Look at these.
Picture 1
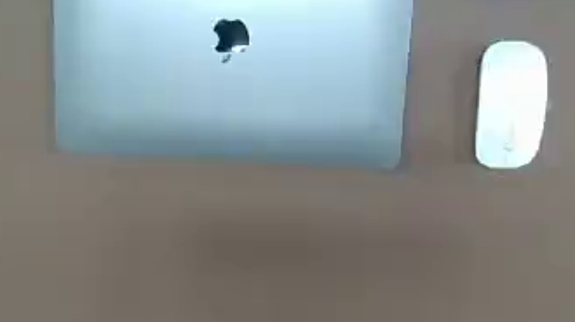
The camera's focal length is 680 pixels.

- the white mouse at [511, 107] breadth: 0.064 m
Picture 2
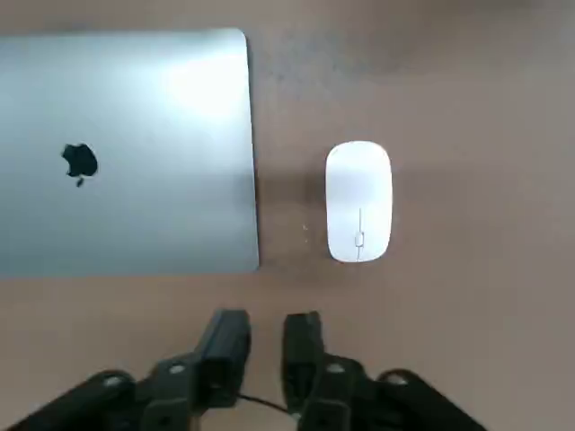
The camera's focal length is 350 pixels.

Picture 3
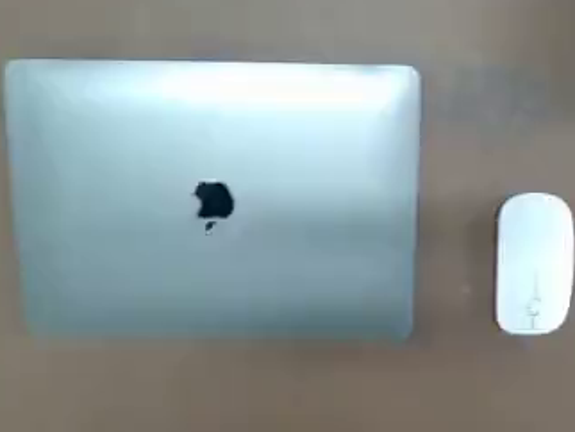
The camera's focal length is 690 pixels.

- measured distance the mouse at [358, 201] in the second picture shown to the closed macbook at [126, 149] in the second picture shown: 0.209 m
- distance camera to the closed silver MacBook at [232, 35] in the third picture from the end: 0.575 m
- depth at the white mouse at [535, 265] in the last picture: 0.533 m
